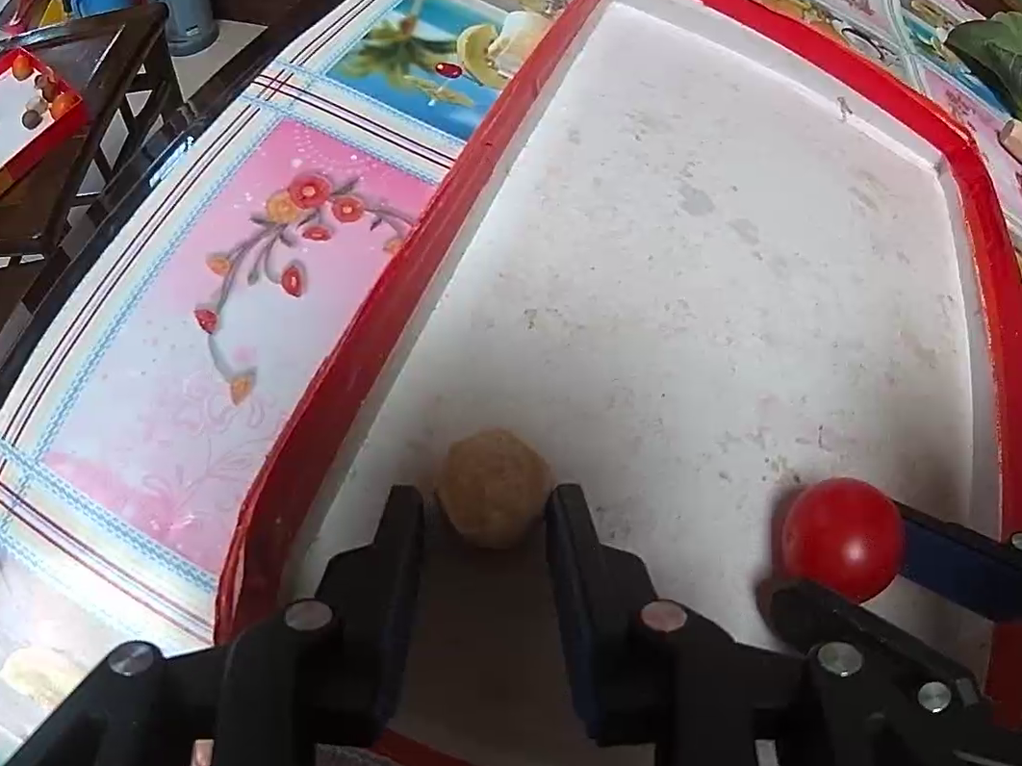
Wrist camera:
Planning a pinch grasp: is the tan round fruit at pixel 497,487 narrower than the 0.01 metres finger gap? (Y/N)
N
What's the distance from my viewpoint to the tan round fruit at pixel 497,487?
11.0 centimetres
